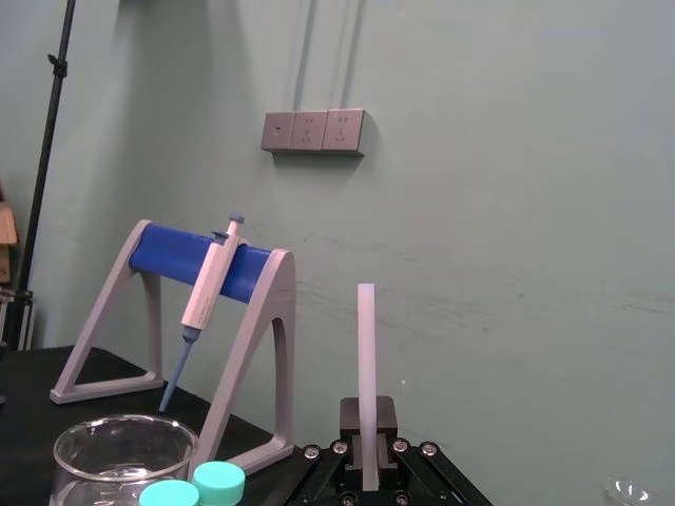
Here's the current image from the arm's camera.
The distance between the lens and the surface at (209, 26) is 45 inches.
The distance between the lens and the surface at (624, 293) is 24 inches.
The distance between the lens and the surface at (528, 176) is 27 inches.
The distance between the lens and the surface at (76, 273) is 56 inches.
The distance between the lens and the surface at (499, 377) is 27 inches.
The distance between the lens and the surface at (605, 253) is 25 inches.
